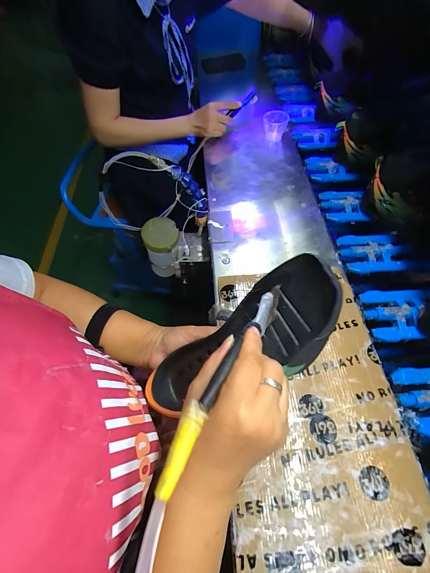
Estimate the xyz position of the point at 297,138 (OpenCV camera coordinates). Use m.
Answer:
(0.237, -0.425, 0.776)

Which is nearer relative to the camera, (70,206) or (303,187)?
(303,187)

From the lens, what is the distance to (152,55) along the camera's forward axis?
58.0cm

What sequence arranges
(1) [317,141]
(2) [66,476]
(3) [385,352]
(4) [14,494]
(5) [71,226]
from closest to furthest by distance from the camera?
(4) [14,494] → (2) [66,476] → (3) [385,352] → (1) [317,141] → (5) [71,226]

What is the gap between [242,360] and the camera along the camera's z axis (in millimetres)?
204

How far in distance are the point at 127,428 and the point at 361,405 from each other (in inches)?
12.21

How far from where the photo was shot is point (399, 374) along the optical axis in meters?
0.428

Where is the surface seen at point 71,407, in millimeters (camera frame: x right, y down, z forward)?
(-104, 88, 196)

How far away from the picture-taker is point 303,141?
0.755 meters

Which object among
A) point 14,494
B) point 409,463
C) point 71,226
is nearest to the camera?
point 14,494

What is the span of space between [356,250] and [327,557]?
0.480 meters

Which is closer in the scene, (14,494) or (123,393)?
(14,494)

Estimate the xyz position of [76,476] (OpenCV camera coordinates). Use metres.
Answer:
(-0.090, 0.123, 0.176)

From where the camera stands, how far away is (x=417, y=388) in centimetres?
41.6

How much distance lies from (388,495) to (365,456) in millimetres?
42

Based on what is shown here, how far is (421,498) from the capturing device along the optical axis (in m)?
0.316

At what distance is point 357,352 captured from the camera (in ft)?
1.337

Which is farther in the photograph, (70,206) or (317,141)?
(70,206)

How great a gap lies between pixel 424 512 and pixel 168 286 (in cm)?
99.4

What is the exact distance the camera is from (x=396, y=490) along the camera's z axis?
0.321 m

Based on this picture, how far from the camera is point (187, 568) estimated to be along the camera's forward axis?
0.611ft

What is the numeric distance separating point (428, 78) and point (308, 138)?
19.04 inches

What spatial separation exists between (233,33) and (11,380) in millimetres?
1085
